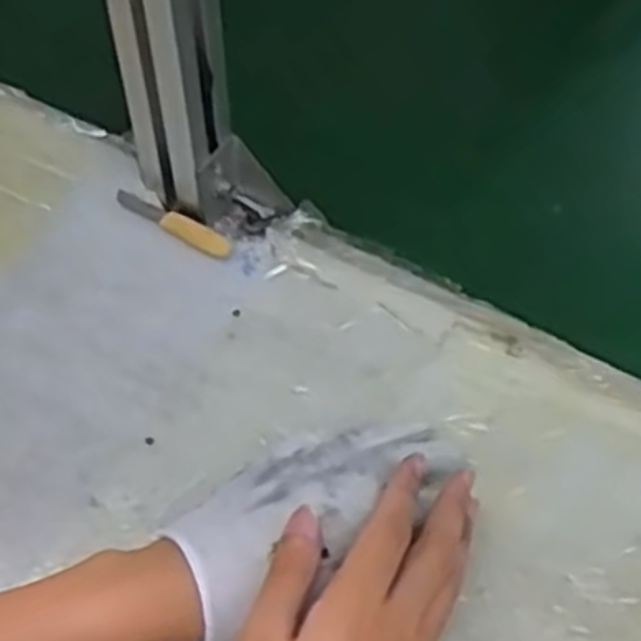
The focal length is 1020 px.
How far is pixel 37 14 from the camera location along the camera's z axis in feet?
4.288

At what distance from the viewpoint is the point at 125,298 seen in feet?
1.891

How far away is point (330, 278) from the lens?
0.587m

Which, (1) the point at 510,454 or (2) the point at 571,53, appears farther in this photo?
(2) the point at 571,53

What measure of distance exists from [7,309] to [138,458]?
0.123 metres

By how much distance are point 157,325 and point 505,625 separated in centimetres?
24.8

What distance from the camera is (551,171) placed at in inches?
39.79

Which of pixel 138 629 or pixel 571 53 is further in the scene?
pixel 571 53

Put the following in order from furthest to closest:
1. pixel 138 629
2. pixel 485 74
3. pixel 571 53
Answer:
pixel 485 74 > pixel 571 53 > pixel 138 629

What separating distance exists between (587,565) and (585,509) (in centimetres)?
2.9

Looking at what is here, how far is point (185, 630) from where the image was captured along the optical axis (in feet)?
1.413

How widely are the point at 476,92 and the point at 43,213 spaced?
551 mm

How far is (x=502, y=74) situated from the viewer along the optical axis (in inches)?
40.38

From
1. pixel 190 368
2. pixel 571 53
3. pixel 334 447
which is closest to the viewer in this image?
pixel 334 447

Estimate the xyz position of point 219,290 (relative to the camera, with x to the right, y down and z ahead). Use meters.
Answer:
(-0.057, -0.016, 0.579)

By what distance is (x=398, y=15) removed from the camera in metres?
0.978

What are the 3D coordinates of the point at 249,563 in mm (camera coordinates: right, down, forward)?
(-31, 105, 433)

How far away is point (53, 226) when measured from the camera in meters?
0.606

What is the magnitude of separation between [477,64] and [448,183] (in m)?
0.120

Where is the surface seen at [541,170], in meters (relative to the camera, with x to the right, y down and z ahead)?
(0.220, -0.148, 1.015)

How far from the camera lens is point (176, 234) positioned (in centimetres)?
60.3

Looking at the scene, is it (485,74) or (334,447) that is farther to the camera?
(485,74)

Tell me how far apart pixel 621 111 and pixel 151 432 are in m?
0.604
